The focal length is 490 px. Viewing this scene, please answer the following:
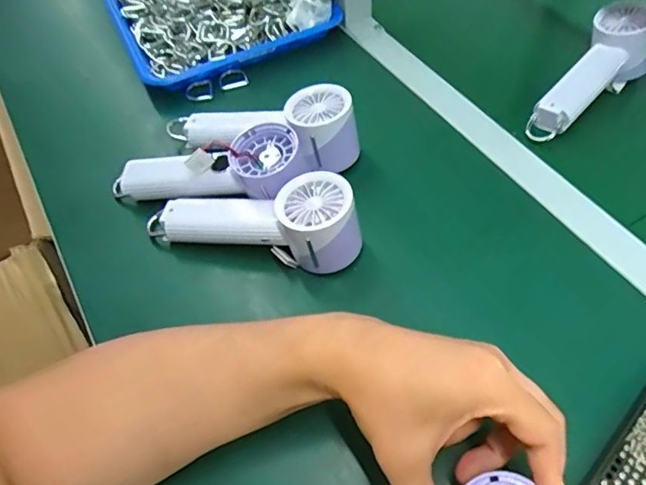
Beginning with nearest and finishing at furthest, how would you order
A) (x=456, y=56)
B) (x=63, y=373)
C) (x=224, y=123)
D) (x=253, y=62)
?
(x=63, y=373) < (x=224, y=123) < (x=253, y=62) < (x=456, y=56)

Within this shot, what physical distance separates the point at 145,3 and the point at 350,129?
346 mm

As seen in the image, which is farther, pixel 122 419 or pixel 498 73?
pixel 498 73

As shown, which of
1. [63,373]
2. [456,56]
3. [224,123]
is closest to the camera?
[63,373]

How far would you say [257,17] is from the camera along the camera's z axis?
60.6 centimetres

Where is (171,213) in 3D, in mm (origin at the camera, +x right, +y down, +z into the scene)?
(-133, -25, 443)

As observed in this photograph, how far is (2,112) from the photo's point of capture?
0.899 m

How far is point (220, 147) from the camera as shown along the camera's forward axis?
1.448 feet

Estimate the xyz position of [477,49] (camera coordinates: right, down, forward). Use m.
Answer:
(0.276, -0.344, 0.867)

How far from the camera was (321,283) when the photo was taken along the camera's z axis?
0.437 metres

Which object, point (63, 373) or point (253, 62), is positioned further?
point (253, 62)

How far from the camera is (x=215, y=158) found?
44.8 cm

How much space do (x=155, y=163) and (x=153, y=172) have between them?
1.0 cm

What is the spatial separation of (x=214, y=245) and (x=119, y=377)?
0.490ft

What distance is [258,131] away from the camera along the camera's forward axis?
44.4 centimetres

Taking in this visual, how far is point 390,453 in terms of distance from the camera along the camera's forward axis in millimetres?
267

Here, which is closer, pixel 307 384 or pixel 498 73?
pixel 307 384

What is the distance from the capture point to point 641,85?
0.554m

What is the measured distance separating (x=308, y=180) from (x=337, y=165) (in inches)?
2.84

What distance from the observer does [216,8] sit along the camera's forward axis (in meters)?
0.618

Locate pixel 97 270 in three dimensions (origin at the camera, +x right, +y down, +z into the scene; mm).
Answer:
(-289, 36, 649)

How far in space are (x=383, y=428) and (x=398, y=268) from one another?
0.696 ft

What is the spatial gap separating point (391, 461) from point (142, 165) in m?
0.357
